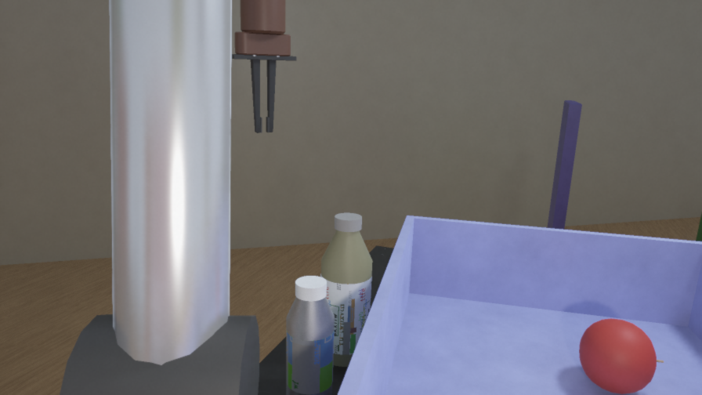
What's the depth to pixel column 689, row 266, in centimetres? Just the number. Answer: 64.5
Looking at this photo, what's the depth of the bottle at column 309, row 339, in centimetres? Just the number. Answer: 46.1
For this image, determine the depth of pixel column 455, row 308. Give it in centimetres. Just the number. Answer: 69.2
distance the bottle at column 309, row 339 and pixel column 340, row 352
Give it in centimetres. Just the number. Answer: 9.6
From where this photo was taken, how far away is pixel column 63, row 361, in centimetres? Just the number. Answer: 174.6
